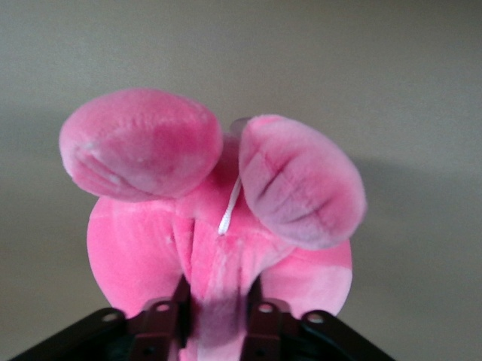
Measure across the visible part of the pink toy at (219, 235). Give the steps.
True size ≈ 16.3 cm
Endpoints: (94, 209), (350, 263)
Size in pixels = √((350 − 94)² + (263 − 209)²) = 262 px
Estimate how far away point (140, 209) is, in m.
0.16
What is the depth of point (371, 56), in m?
0.24
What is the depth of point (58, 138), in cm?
25.7
